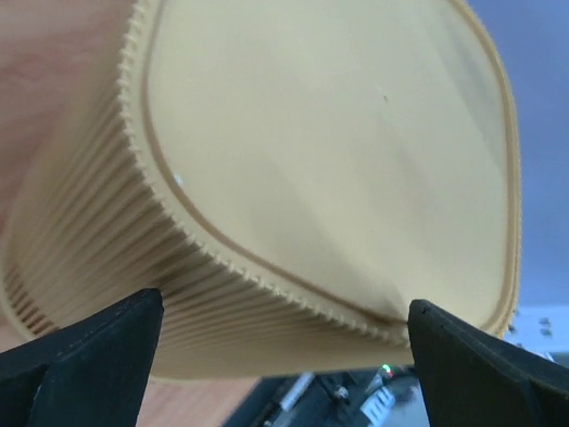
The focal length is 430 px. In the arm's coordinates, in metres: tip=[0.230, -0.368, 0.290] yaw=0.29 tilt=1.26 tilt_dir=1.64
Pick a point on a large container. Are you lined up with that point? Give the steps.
Large container: at (291, 158)
Where the gripper would land if lowered vertically: (282, 304)
Error right in the image ~ -0.012 m (measured parallel to the ground, though from here the point appears right of the landing spot)
Error up in the image ~ 0.044 m
Image right, in the arm's axes = (cos(yaw), sin(yaw)) = (cos(0.29), sin(0.29)) = (0.958, 0.286)
Image up, in the arm's axes = (-sin(yaw), cos(yaw)) = (-0.286, 0.958)
Move = error right * image right + error up * image up = -0.012 * (0.958, 0.286) + 0.044 * (-0.286, 0.958) = (-0.024, 0.039) m
Goal = tip + move = (0.230, -0.368) + (-0.024, 0.039) = (0.206, -0.329) m
Length of the move = sqrt((-0.024)**2 + 0.039**2) = 0.046 m
Lined up (within 0.02 m)? 0.046 >= 0.02, so no
